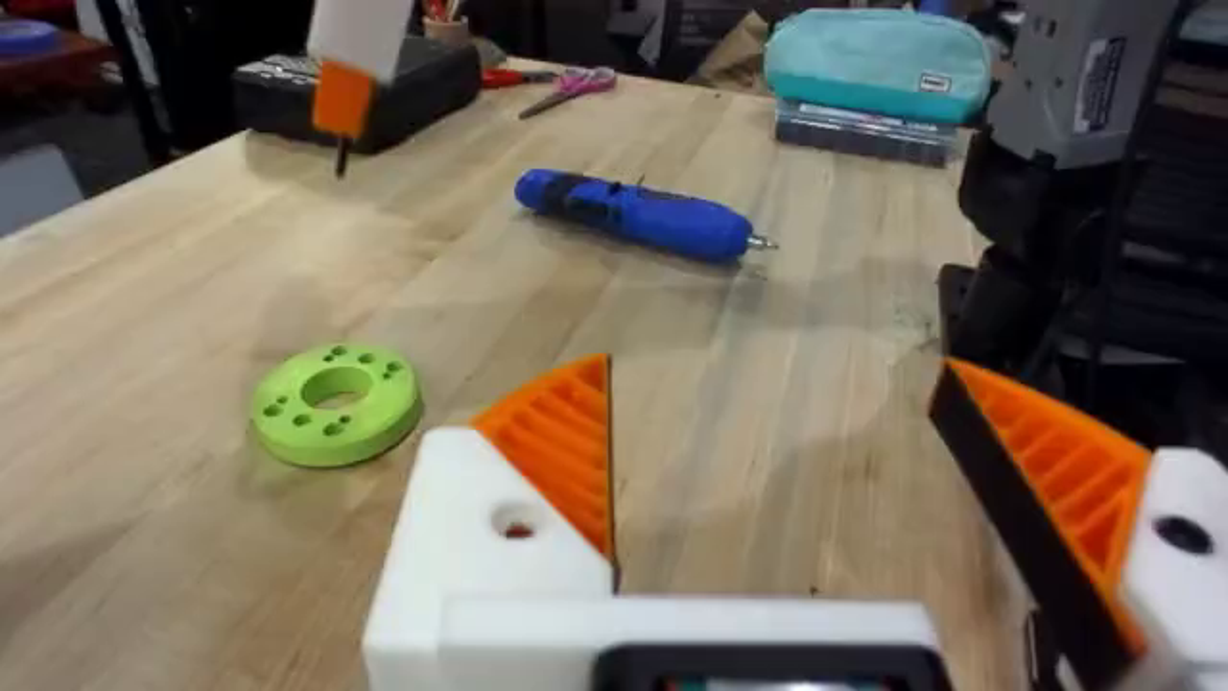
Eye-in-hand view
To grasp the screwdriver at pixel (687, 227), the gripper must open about 4.1 cm.
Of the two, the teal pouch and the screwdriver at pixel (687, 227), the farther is the teal pouch.
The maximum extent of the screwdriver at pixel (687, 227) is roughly 22.8 cm.
